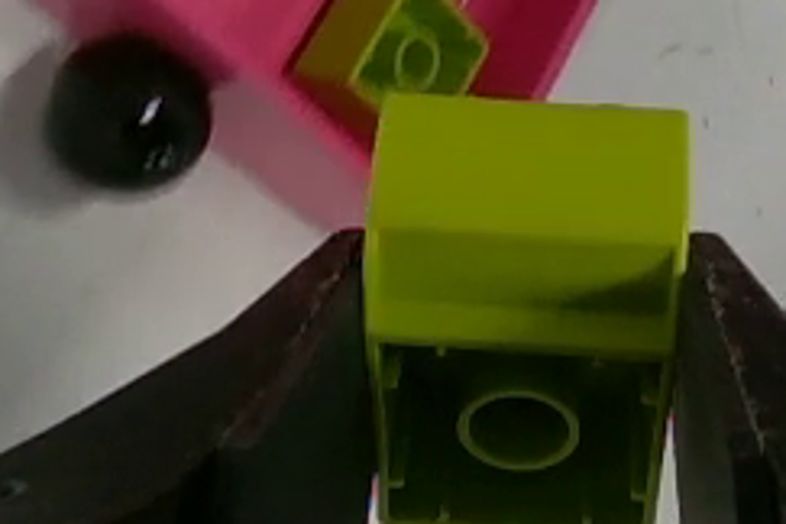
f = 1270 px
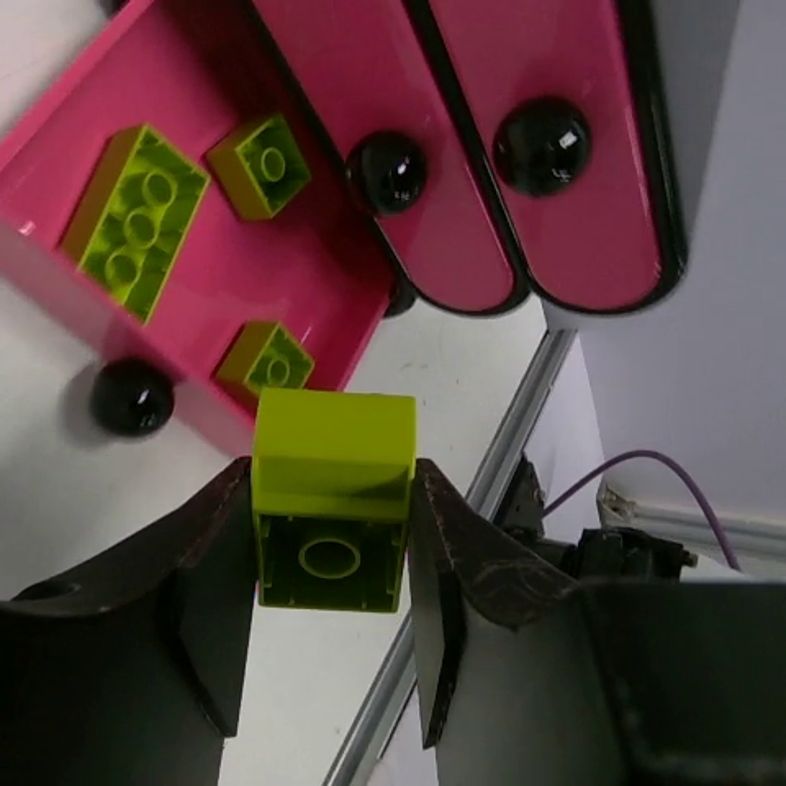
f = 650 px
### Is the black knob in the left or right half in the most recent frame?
left

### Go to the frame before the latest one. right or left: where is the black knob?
left

